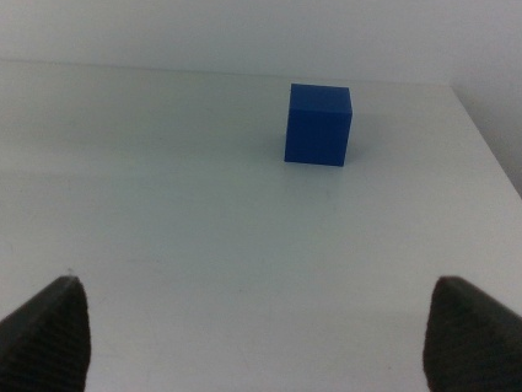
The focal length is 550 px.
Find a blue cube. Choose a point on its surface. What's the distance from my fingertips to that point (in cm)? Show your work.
Where the fingertips would meet: pixel (259, 317), depth ≈ 11.9 cm
Blue cube: pixel (319, 103), depth ≈ 45.0 cm
Ahead = object depth - fingertip depth = 45.0 - 11.9 = 33.1 cm
Right of the fingertips ≈ 6.7 cm
Down from the fingertips ≈ -8.5 cm
Distance = sqrt(ahead^2 + right^2 + down^2) = sqrt(33.1^2 + 6.7^2 + (-8.5)^2) = 34.8 cm
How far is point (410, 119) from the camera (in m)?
0.563
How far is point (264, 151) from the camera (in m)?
0.497
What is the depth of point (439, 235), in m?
0.403
